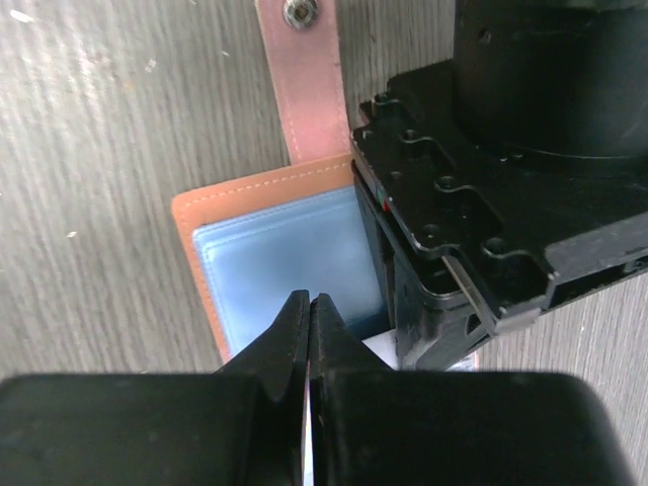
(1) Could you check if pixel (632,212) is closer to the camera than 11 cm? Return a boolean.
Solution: true
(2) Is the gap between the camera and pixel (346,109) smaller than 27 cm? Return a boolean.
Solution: true
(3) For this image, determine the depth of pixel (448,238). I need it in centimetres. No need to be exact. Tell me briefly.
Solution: 9 cm, roughly.
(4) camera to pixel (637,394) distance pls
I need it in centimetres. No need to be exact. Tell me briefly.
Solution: 24 cm.
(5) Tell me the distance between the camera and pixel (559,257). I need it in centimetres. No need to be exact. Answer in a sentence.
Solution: That's 8 cm.
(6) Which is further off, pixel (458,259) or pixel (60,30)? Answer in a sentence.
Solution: It's pixel (60,30).
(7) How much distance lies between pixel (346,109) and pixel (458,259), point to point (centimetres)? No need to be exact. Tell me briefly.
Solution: 7 cm
